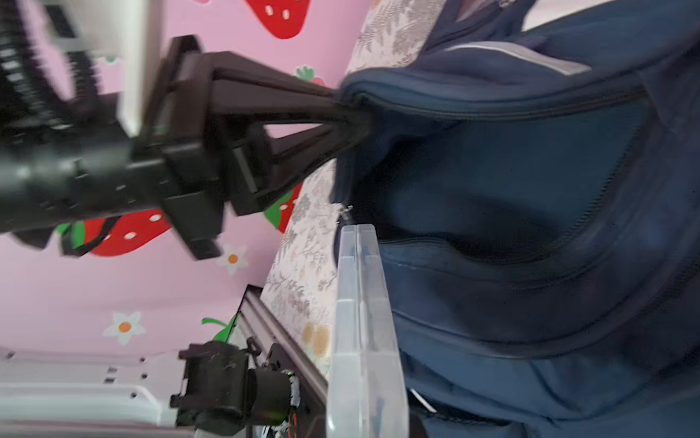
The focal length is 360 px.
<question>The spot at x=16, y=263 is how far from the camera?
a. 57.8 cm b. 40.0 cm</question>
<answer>a.</answer>
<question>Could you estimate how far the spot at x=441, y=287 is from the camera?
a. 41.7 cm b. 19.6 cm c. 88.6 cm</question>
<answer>b.</answer>
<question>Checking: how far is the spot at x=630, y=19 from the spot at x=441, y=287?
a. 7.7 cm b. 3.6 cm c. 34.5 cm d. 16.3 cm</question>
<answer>d.</answer>
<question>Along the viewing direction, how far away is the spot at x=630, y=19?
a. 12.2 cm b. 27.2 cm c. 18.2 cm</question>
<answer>c.</answer>
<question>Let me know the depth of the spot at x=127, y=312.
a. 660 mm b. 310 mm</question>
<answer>a.</answer>
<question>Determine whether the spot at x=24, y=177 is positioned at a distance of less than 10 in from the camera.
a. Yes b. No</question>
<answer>a.</answer>
